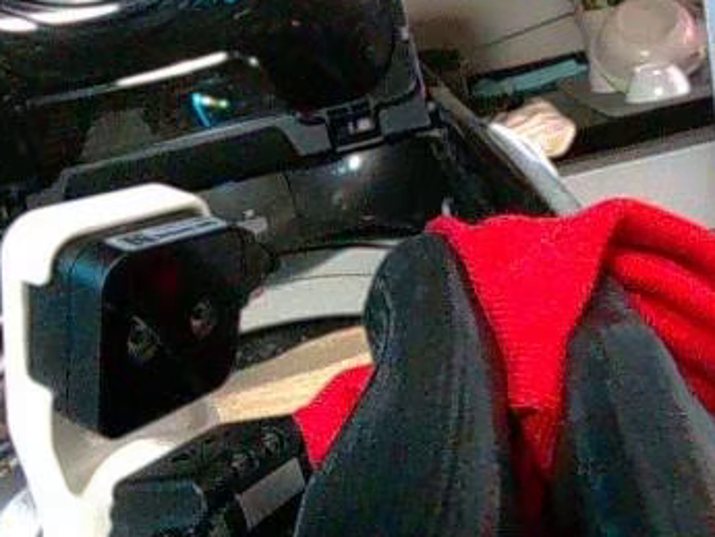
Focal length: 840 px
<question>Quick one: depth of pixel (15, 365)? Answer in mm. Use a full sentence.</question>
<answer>Relative to the camera, pixel (15, 365) sits at a depth of 183 millimeters.</answer>
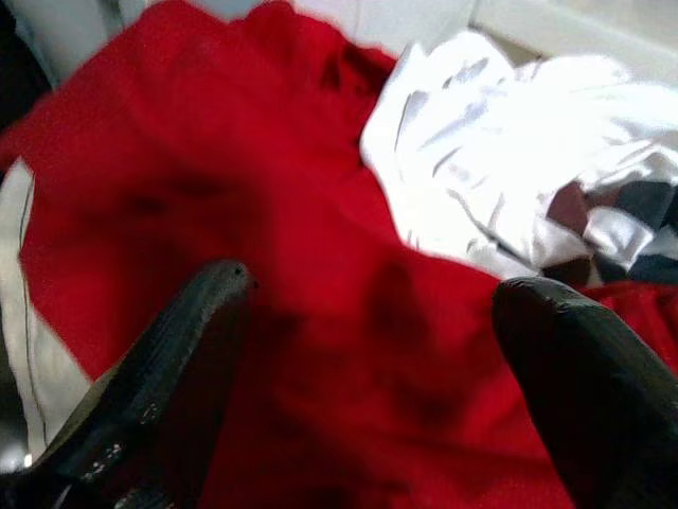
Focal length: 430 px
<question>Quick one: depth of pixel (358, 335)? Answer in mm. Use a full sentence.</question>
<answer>Relative to the camera, pixel (358, 335) sits at a depth of 140 millimeters.</answer>
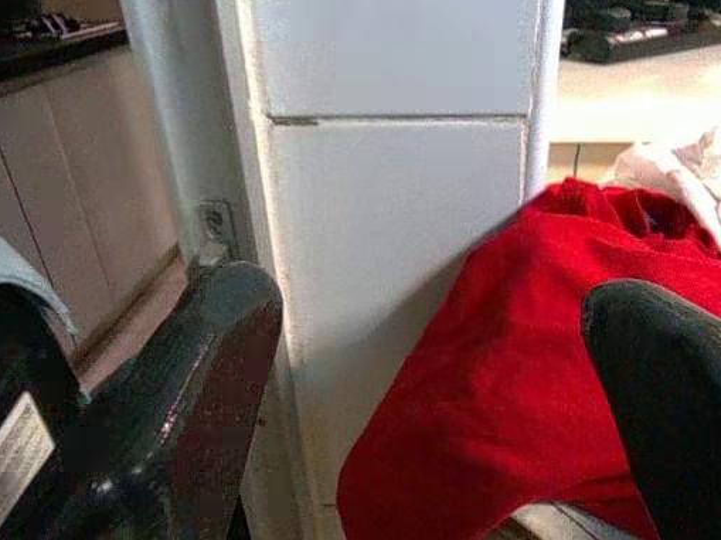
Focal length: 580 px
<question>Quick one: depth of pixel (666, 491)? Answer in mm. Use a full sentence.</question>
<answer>Relative to the camera, pixel (666, 491) sits at a depth of 78 millimeters.</answer>
